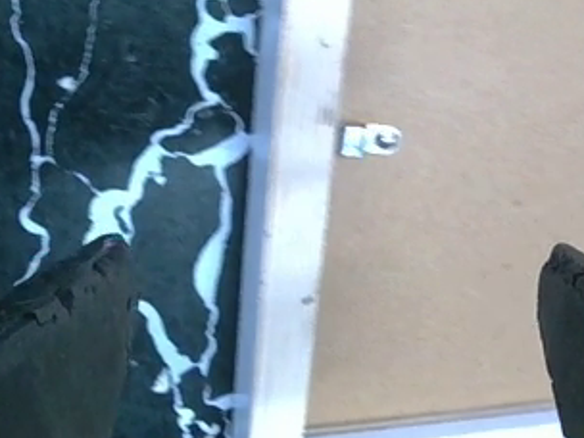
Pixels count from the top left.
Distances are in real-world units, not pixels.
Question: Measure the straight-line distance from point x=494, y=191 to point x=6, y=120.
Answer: 12.5 cm

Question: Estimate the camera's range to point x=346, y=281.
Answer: 22.4 cm

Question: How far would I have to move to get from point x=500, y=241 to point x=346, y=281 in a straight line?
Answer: 4.5 cm

